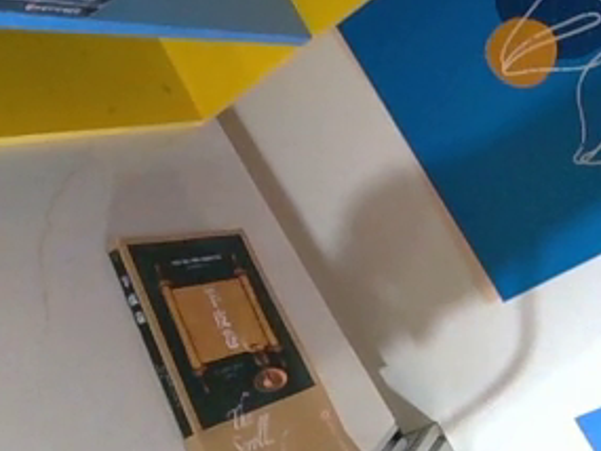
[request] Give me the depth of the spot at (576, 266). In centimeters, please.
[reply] Roughly 75.5 cm
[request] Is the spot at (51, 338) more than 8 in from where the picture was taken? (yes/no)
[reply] Yes
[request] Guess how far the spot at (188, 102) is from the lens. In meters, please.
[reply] Roughly 0.750 m
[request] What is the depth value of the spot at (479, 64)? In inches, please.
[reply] Roughly 29.8 in
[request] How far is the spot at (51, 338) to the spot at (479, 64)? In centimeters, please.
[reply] Roughly 45.6 cm
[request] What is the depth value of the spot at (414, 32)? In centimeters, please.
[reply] Roughly 77.5 cm
